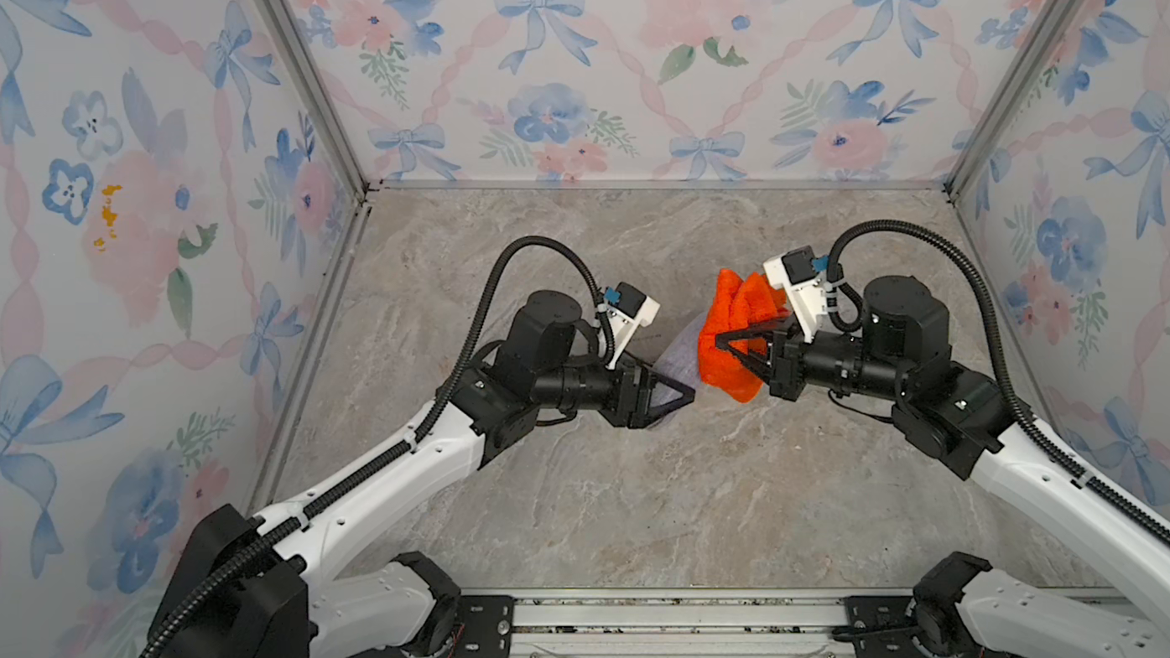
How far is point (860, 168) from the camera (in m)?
1.252
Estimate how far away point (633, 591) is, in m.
0.793
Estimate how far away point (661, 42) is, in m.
1.037
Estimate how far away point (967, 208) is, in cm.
125.7
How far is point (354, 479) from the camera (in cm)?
47.1
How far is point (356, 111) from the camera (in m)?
1.132
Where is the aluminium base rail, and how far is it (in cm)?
(602, 654), 74.7 cm
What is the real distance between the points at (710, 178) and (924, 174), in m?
0.435
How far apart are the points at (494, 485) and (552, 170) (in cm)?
61.6
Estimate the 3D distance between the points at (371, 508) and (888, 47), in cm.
100.7
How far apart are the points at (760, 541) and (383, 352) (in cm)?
63.0
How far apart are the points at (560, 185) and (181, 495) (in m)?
0.774
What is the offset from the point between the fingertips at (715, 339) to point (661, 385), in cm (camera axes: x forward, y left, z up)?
5.9, 5.7, -6.5
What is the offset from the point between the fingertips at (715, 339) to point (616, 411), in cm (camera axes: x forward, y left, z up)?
-4.2, 11.1, -7.0
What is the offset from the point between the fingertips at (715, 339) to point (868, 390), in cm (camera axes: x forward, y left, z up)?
-8.9, -13.5, -3.7
